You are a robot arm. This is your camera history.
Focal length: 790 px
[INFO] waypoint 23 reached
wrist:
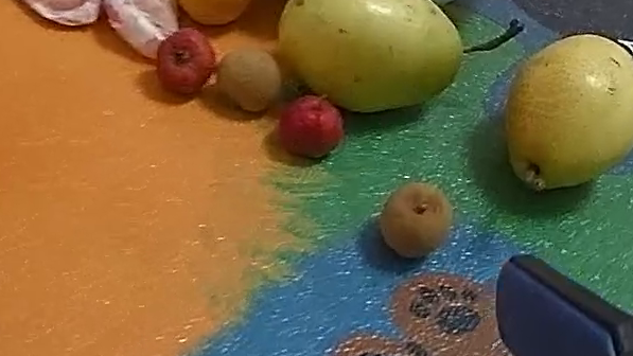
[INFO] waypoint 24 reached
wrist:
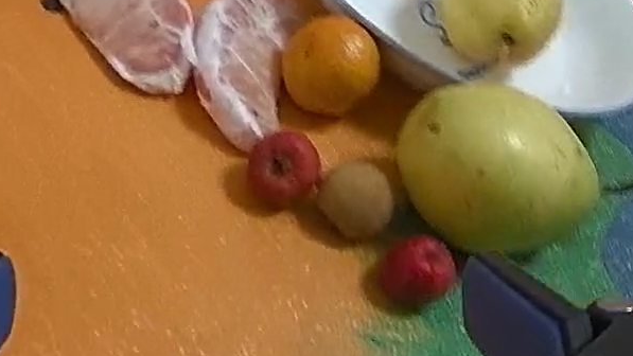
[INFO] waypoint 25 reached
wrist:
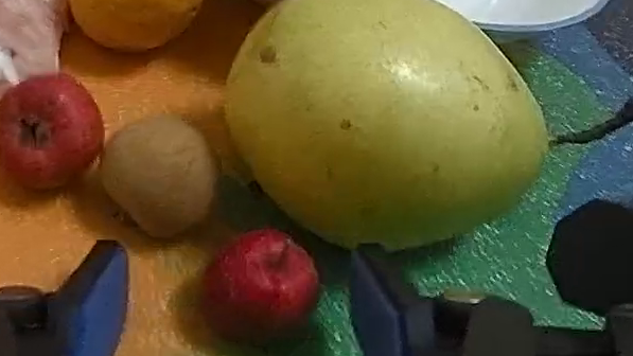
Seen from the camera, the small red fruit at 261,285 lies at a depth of 15.8 cm.
